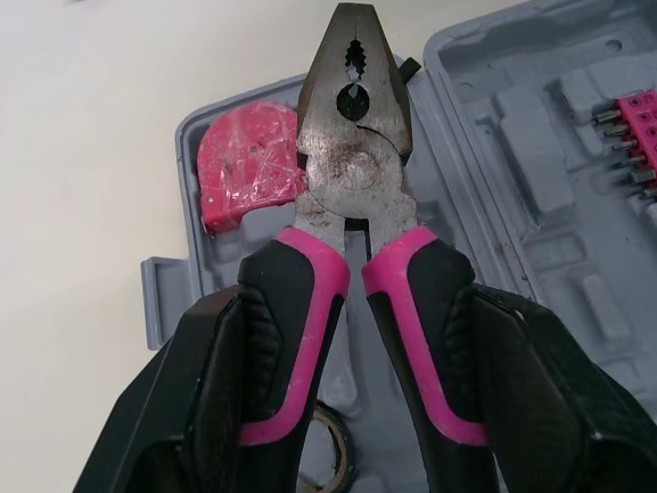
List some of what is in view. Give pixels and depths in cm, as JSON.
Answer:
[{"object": "pink-handled pliers", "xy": [355, 162], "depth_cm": 10.5}, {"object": "black tape roll", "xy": [337, 446], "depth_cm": 17.2}]

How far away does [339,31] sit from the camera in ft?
0.38

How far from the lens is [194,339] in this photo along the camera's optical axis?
2.78 inches

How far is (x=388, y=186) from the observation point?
104 millimetres

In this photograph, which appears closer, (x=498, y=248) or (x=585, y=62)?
(x=498, y=248)

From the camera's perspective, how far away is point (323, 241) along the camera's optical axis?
0.09 metres

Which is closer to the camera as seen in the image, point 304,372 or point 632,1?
point 304,372

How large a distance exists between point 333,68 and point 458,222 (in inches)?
3.88

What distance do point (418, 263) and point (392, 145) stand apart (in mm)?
31

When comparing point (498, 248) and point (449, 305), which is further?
point (498, 248)

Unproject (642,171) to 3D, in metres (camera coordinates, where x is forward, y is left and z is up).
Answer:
(0.185, -0.128, 0.031)

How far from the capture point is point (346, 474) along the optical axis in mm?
165

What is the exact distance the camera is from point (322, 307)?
0.260 feet

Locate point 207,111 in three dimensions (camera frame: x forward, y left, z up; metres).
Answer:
(0.228, 0.062, 0.069)

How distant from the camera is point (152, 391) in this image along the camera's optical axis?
0.198ft

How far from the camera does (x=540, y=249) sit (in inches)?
7.54

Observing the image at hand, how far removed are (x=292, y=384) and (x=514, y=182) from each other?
151mm

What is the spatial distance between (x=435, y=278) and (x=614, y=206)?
0.14m
